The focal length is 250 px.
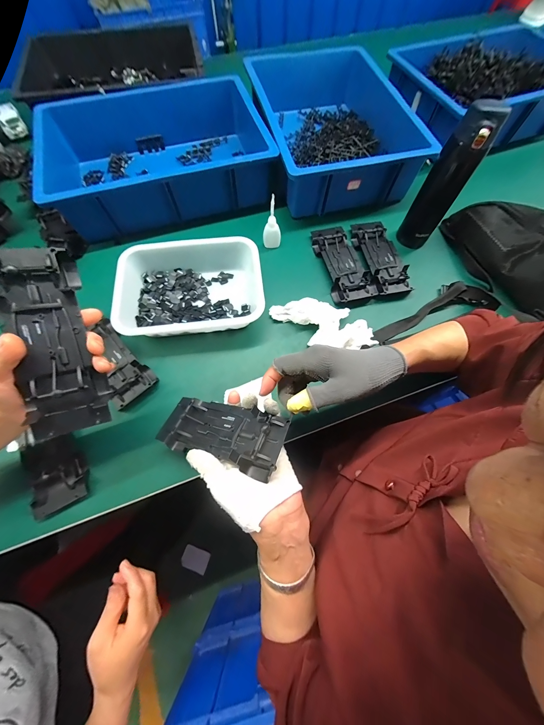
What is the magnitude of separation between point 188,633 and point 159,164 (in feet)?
4.577

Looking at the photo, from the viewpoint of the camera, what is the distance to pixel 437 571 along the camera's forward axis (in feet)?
0.586

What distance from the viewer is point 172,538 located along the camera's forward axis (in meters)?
0.942

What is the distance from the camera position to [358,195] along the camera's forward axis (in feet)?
1.801

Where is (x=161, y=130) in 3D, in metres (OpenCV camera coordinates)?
(-0.278, -0.585, 0.637)

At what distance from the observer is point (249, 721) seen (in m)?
0.414

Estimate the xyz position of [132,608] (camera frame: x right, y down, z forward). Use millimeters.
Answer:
(-168, 298, 305)

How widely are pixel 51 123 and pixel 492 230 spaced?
93.2 centimetres

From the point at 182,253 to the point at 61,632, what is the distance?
29.18 inches

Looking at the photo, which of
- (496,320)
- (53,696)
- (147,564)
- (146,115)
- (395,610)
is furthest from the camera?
(147,564)

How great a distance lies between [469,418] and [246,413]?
241mm

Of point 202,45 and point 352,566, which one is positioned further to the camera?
point 202,45

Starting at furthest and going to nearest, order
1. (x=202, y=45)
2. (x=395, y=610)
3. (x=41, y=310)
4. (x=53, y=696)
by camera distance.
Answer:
(x=202, y=45), (x=53, y=696), (x=41, y=310), (x=395, y=610)

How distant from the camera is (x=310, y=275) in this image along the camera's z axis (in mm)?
525

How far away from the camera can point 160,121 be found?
2.039 feet

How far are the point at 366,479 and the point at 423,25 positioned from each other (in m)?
1.742

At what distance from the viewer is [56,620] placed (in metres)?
0.474

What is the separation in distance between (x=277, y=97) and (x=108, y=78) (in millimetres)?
494

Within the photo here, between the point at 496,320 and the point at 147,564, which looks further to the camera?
the point at 147,564

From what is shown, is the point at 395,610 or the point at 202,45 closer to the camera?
the point at 395,610

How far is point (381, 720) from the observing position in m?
0.155

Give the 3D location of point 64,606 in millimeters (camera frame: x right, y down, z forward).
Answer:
(-410, 481, 498)

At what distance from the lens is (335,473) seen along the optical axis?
0.426 metres
